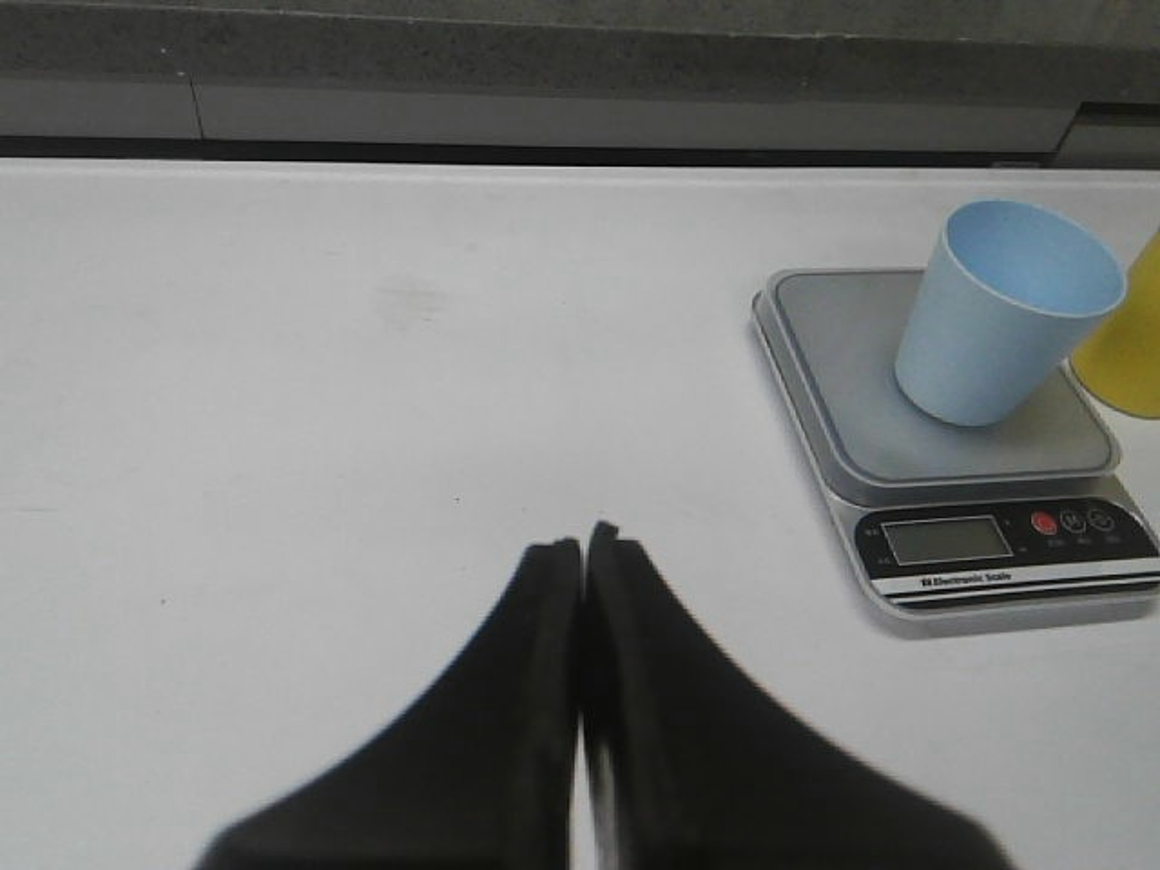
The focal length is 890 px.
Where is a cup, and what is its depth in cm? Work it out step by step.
Position in the image: (1003, 312)
Edges: (933, 249), (1052, 368)
Size in the image = sqrt((1052 - 933)**2 + (368 - 249)**2) = 168 px
Real size ~ 7.1 cm
Distance = focal length * real size / size in the image = 890 * 7.1 / 168 = 37.6 cm
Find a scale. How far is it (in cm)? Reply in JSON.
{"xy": [954, 463], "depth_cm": 40.2}
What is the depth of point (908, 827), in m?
0.059
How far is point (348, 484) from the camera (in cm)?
40.2
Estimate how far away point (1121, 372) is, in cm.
48.3
